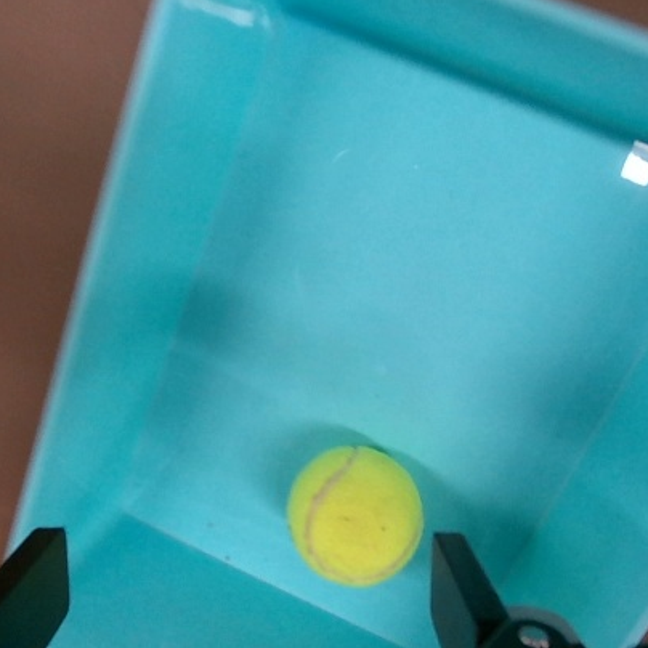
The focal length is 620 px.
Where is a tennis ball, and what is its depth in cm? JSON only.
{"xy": [356, 514], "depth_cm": 29.0}
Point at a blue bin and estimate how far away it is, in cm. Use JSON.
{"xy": [100, 270], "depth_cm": 24.6}
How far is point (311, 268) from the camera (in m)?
0.319
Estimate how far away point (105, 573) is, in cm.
33.6
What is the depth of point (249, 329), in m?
0.334
